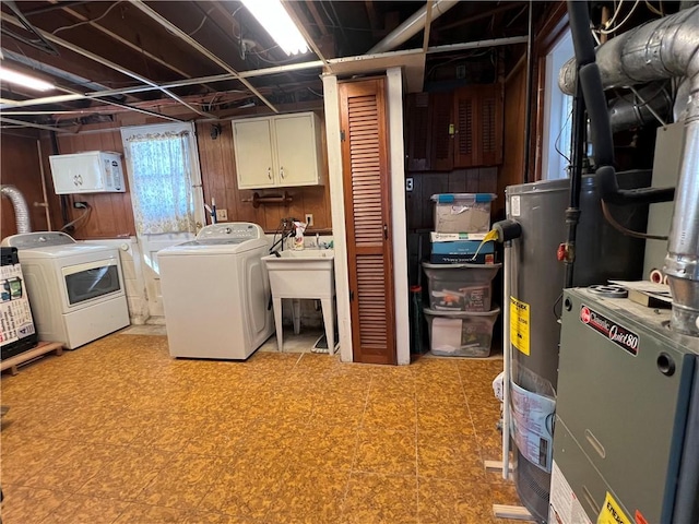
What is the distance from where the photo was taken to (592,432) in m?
0.84

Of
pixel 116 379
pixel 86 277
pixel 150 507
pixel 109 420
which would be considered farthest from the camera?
pixel 86 277

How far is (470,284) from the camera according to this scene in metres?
2.65

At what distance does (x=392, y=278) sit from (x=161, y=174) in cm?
290

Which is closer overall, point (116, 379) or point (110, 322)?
point (116, 379)

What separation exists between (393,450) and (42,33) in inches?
117

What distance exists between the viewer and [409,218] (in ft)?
10.6

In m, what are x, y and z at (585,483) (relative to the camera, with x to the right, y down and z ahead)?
(0.62, 0.58, 0.87)

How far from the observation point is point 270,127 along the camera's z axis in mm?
3170

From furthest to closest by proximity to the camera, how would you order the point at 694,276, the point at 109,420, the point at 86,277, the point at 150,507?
the point at 86,277 → the point at 109,420 → the point at 150,507 → the point at 694,276

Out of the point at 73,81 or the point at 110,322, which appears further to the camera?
the point at 110,322

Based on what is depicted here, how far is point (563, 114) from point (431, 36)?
1.41m

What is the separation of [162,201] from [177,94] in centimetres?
115

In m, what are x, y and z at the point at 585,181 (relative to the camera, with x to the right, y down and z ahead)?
(0.76, -0.26, 1.06)

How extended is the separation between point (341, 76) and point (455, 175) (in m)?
1.36

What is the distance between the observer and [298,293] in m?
2.94

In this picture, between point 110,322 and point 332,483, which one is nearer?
point 332,483

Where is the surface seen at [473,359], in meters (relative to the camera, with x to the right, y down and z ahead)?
(1.01, 0.80, 2.71)

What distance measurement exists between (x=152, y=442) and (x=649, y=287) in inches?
94.8

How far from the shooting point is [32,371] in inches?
114

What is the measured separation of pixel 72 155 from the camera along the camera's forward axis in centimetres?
368

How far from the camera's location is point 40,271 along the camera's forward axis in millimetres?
3180

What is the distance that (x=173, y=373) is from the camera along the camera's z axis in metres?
2.75
